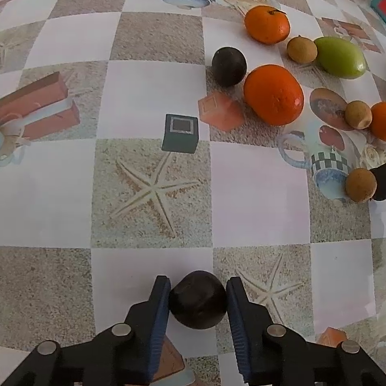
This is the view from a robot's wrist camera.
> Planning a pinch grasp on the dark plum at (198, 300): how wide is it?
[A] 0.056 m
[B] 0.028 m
[B] 0.028 m
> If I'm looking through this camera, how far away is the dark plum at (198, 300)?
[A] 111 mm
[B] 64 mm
[A] 111 mm
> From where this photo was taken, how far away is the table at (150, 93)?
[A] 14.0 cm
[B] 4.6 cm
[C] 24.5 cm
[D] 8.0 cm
[A] 14.0 cm
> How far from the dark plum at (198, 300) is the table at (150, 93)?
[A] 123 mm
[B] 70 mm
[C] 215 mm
[A] 123 mm
